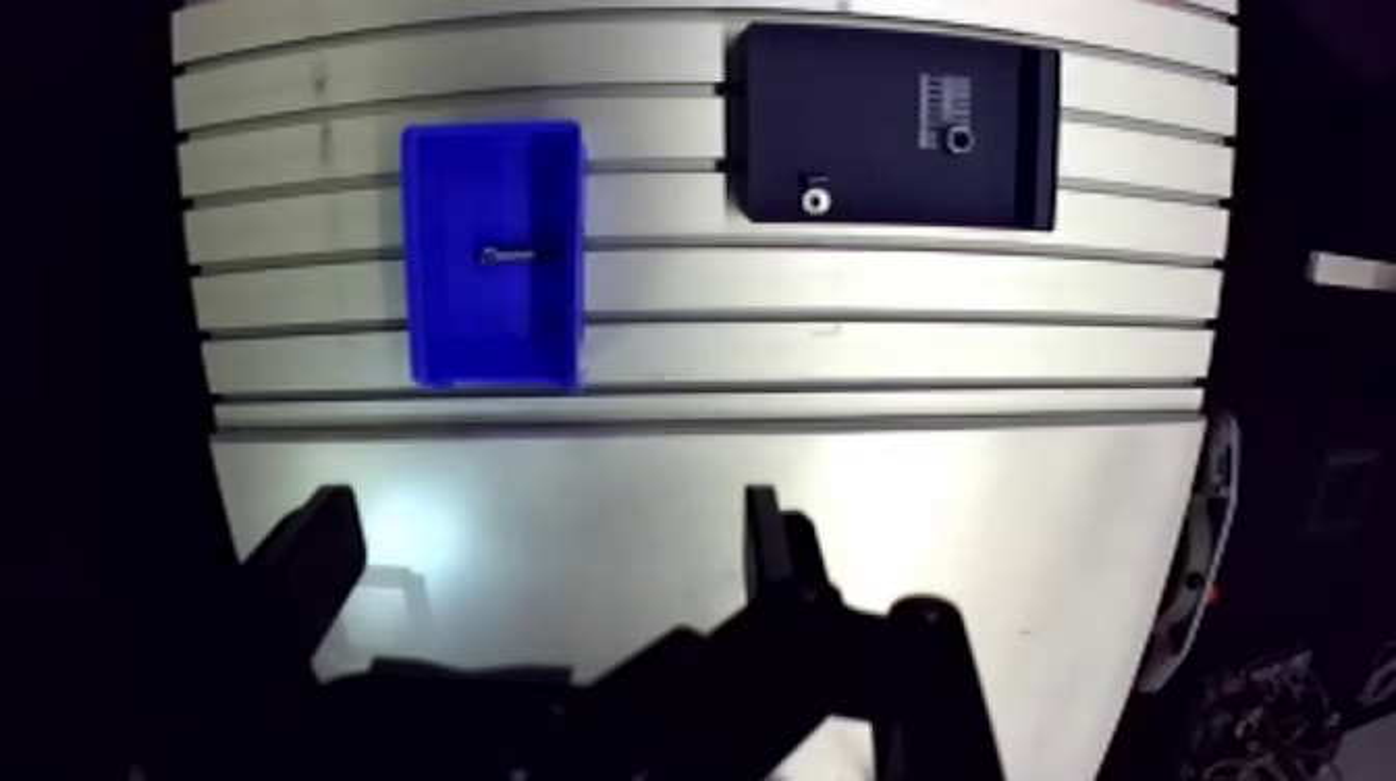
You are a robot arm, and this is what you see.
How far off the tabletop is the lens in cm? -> 51.6 cm
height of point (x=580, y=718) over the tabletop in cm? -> 44.3 cm
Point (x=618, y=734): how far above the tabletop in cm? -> 44.6 cm
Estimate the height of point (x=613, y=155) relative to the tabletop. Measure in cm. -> 0.0 cm
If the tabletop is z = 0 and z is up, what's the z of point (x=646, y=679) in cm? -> 43.5 cm
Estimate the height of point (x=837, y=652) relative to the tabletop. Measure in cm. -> 41.6 cm
